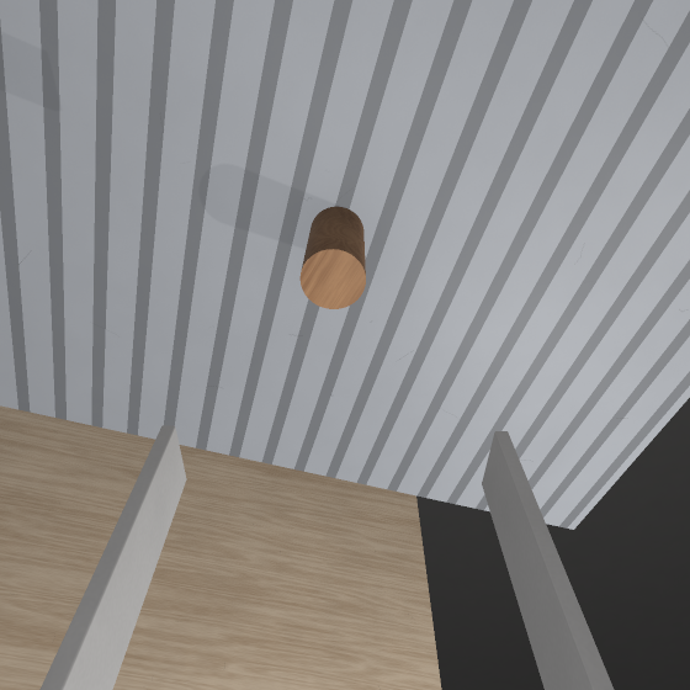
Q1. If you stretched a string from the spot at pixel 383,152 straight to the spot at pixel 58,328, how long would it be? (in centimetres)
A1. ~23.0 centimeters

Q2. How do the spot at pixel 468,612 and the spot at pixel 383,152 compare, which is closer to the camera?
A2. the spot at pixel 383,152

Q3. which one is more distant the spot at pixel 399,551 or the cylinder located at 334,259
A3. the spot at pixel 399,551

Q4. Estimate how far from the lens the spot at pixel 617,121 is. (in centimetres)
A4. ~24.3 centimeters

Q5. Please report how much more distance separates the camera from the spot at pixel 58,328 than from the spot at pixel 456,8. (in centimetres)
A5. ~9.6 centimeters

